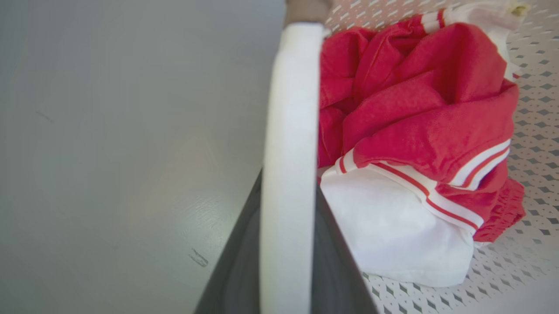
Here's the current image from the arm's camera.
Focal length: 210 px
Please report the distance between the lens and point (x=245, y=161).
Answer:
Roughly 21.5cm
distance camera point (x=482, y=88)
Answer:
Roughly 11.8cm
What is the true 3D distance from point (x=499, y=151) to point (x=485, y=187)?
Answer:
Roughly 2.8cm
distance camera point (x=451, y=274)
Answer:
Roughly 14.5cm
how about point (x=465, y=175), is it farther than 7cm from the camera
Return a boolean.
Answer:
True
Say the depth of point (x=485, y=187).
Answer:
Roughly 13.4cm
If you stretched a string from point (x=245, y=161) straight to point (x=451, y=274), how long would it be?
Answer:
Roughly 18.9cm
